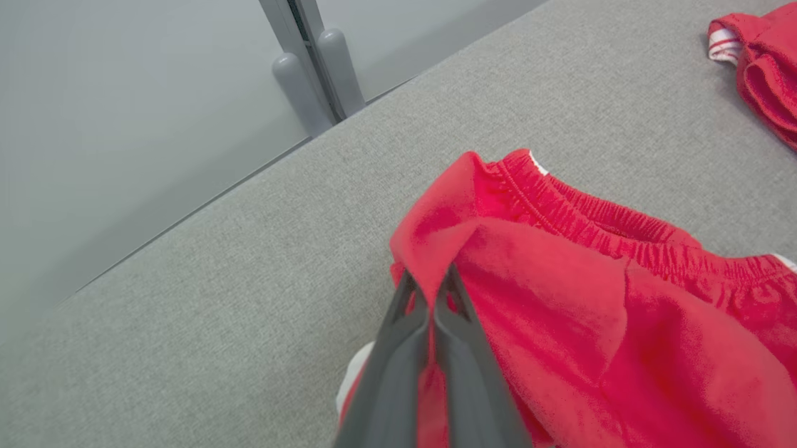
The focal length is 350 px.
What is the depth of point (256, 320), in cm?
22.3
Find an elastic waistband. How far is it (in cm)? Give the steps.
Location: (603, 226)
Opposite edges: (488, 169), (751, 282)
Apparent span = sqrt((751 - 488)^2 + (282 - 169)^2) = 286 px
Actual span: about 16.1 cm
Depth = focal length * actual span / apparent span = 350 * 16.1 / 286 = 19.7 cm
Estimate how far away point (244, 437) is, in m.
0.198
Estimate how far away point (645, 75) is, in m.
0.279
